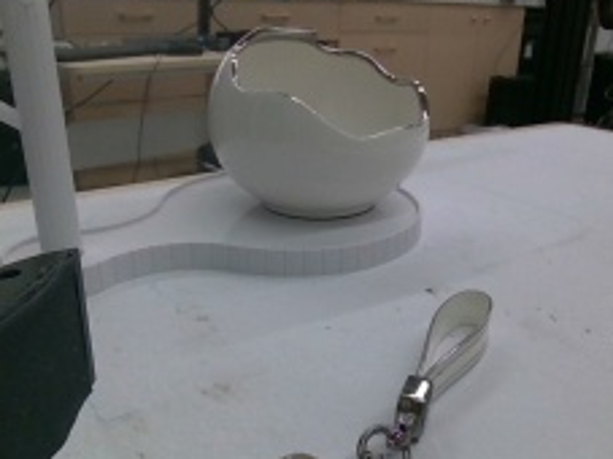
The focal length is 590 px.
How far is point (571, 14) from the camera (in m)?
2.301
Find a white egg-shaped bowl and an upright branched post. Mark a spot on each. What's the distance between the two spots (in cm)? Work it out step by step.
White egg-shaped bowl: at (320, 122), depth ~ 30.7 cm
Upright branched post: at (36, 82), depth ~ 26.0 cm
Difference in the image plane ~ 12.7 cm
Depth difference = 30.7 - 26.0 = 4.7 cm
Distance = sqrt(difference in the image plane**2 + depth difference**2) = sqrt(12.7**2 + 4.7**2) = 13.5 cm
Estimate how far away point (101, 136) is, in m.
2.332
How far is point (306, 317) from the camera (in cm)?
27.2
